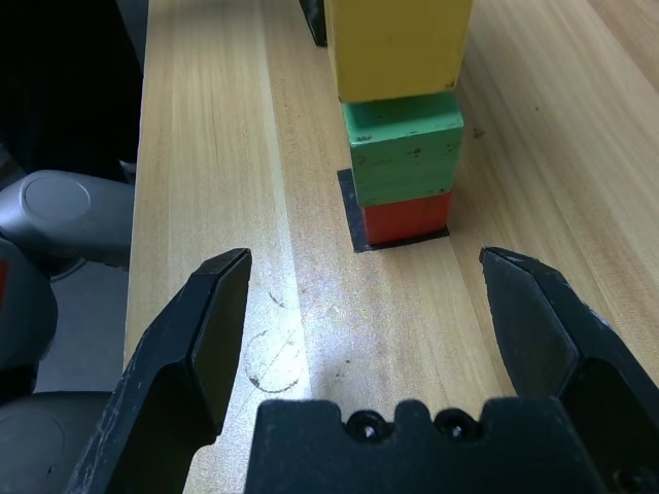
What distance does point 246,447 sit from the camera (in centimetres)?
17.2

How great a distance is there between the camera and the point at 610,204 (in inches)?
7.87

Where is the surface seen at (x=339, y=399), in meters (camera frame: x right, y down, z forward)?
(0.007, 0.066, 0.176)

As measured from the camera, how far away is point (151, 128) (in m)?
0.27

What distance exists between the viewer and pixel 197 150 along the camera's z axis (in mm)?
257

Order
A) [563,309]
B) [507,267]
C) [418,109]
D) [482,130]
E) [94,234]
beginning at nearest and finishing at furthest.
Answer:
[563,309] → [507,267] → [418,109] → [482,130] → [94,234]

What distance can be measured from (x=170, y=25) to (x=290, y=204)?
21.1cm

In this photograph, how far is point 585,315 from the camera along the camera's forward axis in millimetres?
85

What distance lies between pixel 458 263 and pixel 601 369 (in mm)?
123

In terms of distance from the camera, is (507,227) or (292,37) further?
(292,37)

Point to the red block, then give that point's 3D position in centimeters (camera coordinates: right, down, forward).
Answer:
(407, 219), at (3.9, -1.3, 19.1)

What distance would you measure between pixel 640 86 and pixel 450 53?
182 mm

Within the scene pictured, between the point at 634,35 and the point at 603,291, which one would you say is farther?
the point at 634,35

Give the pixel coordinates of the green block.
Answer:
[401, 150]

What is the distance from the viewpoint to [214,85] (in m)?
0.28

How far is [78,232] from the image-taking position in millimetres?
415

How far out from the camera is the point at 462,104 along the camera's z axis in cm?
24.5

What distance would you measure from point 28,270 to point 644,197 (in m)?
0.47

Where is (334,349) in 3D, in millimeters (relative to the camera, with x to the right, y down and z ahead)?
(5, 47, 187)
